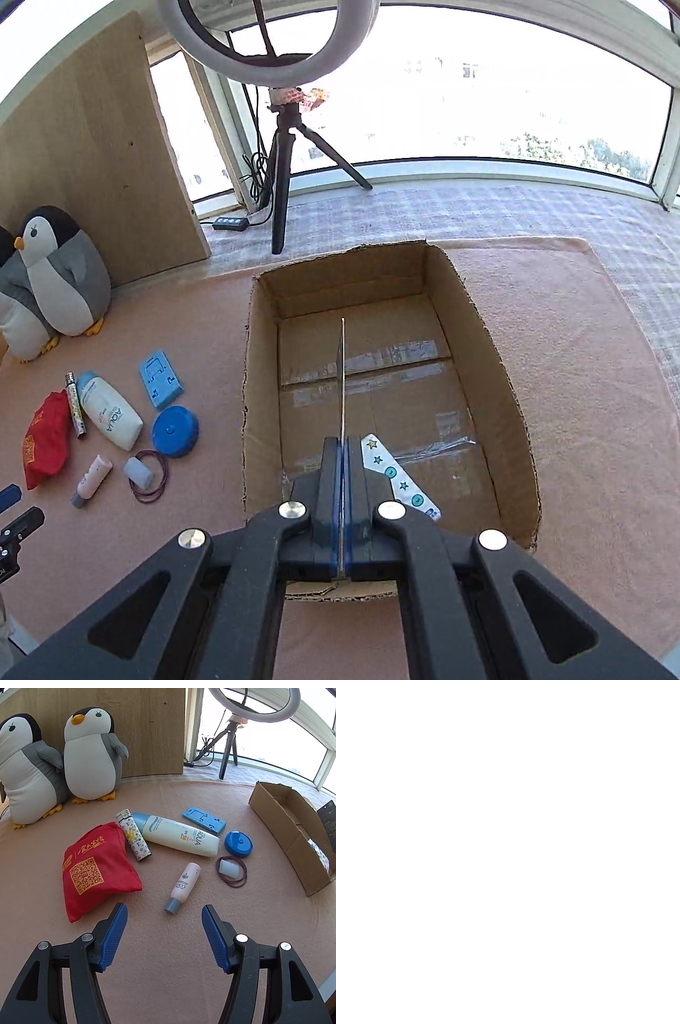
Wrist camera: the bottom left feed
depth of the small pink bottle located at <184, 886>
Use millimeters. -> 187 millimeters.
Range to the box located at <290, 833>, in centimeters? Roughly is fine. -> It's roughly 23 centimeters from the lens.
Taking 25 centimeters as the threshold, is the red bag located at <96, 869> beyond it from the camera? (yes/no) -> no
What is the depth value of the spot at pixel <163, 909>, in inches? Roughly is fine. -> About 7 inches from the camera.
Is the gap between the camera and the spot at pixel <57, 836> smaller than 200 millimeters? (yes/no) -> no
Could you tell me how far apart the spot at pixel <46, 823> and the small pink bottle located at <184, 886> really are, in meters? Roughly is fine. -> 0.32 meters
